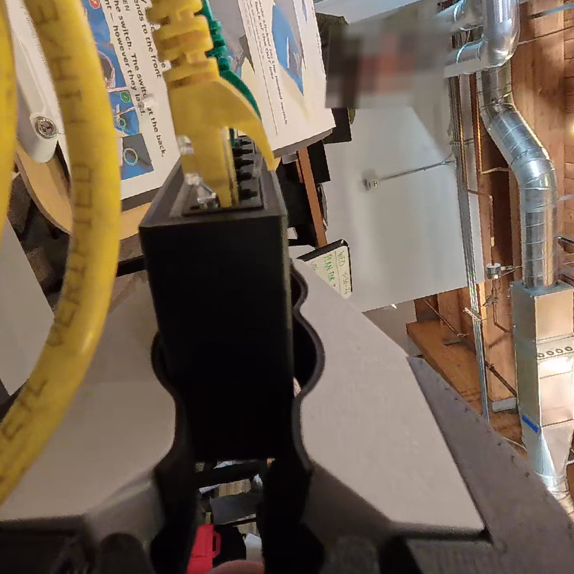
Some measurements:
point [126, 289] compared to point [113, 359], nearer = point [113, 359]
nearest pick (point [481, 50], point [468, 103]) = point [481, 50]
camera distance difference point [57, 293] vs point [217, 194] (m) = 1.8
